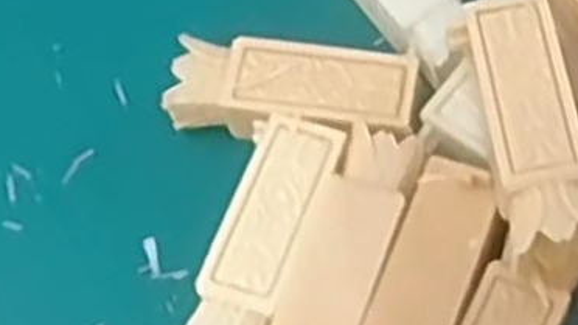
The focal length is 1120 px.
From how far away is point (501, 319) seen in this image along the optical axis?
245mm

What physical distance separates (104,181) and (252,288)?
0.196 feet

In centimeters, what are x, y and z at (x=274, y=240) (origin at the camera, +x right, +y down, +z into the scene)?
(-0.3, 1.8, 25.9)

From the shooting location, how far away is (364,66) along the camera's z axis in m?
0.275

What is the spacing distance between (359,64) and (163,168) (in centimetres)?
5.8

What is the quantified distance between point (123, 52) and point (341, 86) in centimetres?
6.8

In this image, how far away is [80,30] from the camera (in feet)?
1.028

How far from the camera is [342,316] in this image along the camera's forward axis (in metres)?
0.251

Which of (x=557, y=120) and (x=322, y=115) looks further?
(x=322, y=115)

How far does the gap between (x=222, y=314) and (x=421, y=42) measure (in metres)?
0.082

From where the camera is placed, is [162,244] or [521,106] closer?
[521,106]

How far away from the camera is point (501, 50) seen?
25.0cm

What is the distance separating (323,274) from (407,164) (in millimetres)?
33

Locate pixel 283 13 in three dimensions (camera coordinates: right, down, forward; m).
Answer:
(-0.001, -0.041, 0.307)

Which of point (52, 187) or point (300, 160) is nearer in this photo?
point (300, 160)

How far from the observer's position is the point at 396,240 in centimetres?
25.6

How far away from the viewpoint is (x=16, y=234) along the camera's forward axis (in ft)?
0.958

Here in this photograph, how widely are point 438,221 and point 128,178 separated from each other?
0.278 ft

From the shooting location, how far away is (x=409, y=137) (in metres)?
0.265

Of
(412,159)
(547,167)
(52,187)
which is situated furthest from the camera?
(52,187)

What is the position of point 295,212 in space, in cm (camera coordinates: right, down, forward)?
(0.2, 1.1, 26.1)

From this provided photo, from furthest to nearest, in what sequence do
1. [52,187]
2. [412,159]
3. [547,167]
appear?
[52,187] → [412,159] → [547,167]

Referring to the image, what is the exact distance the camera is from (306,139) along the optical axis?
0.884 ft
